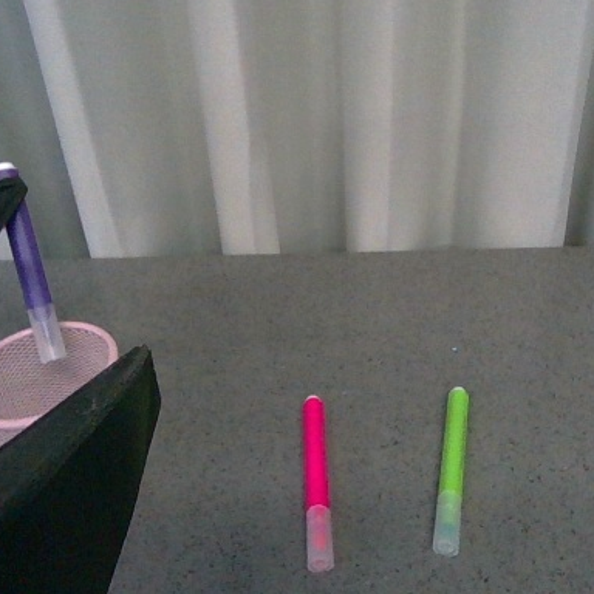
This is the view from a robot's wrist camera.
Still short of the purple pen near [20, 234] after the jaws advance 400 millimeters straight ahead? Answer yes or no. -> no
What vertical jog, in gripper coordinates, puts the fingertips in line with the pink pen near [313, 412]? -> 279 millimeters down
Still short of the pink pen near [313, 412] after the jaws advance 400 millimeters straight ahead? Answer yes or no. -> no
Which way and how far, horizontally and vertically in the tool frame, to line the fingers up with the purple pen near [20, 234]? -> 206 millimeters left and 117 millimeters down
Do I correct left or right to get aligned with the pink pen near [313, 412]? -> left
